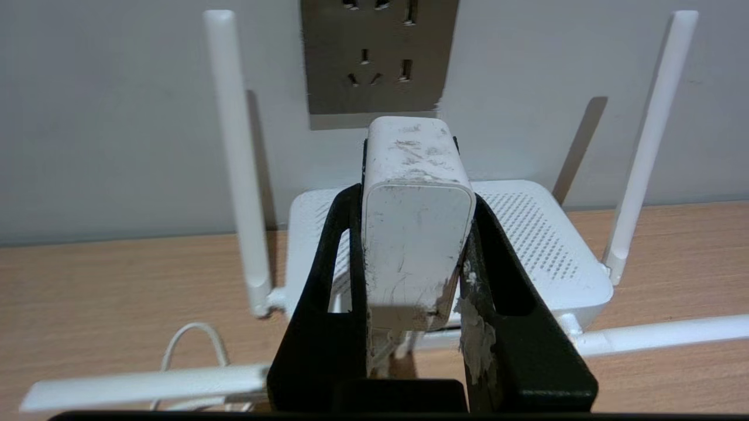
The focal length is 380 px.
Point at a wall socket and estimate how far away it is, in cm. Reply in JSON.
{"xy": [378, 41], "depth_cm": 22.5}
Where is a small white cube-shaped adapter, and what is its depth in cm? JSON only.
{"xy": [417, 197], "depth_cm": 9.5}
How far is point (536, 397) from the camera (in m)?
0.065
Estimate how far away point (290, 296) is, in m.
0.234
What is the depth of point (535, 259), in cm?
24.2
